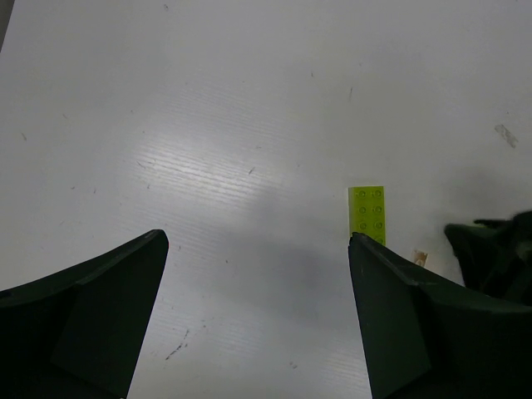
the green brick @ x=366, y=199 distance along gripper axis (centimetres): 13
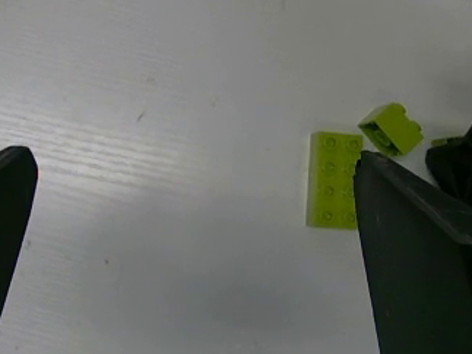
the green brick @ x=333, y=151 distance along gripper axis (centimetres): 14
